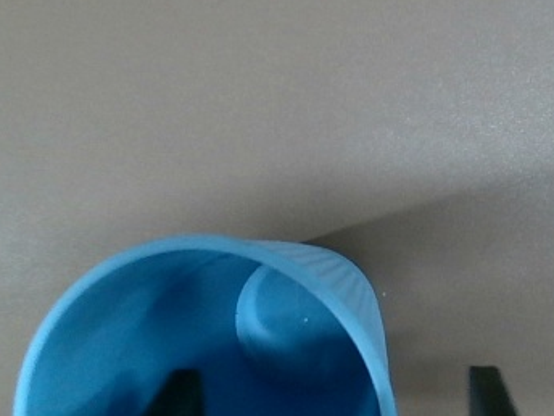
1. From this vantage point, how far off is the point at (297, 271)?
Around 14 cm.
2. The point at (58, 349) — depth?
Around 16 cm.
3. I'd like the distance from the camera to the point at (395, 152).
Around 23 cm.
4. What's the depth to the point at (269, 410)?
Around 23 cm.
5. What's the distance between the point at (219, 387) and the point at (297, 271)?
Around 10 cm.
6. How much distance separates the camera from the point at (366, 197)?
Around 23 cm.
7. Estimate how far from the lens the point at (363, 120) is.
Around 23 cm.
